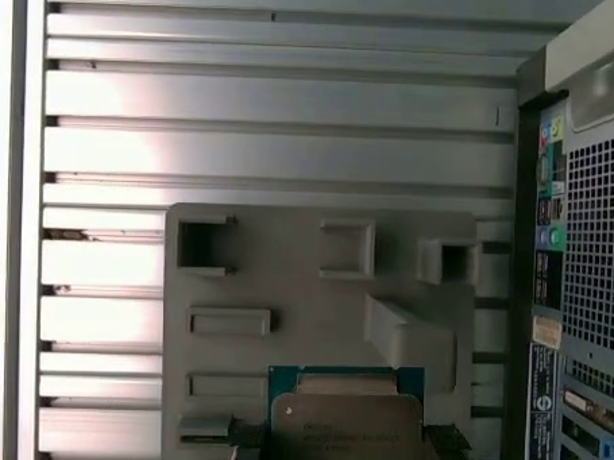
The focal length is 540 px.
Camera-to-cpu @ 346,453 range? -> Around 5.6 in.
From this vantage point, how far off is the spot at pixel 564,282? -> Around 12.7 in.
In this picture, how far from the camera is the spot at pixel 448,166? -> Around 15.0 in.
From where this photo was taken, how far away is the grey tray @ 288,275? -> Around 14.6 in.
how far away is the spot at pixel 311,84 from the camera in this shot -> Around 14.9 in.
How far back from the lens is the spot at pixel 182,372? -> Around 14.5 in.
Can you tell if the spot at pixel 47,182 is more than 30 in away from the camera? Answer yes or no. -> No.
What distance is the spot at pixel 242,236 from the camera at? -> Around 14.6 in.
